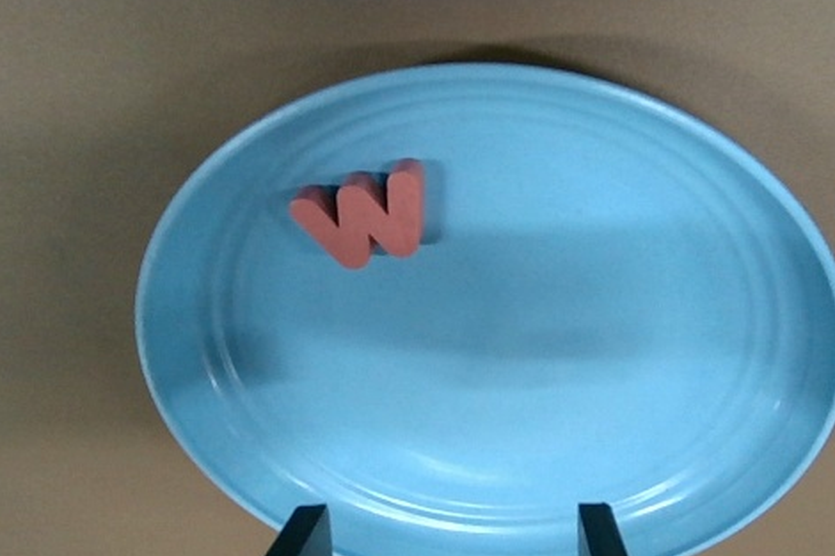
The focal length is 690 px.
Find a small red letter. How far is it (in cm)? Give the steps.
Location: (366, 215)
Opposite edges: (309, 234), (422, 203)
Span in pixels = √((422 - 309)² + (234 - 203)²) = 117 px
True span ≈ 3.2 cm
Depth = focal length × true span / span in pixels = 690 × 3.2 / 117 = 18.9 cm
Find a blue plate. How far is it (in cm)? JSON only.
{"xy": [612, 324], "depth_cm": 20.5}
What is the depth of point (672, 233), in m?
0.18
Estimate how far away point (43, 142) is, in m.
0.18
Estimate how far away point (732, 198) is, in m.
0.17
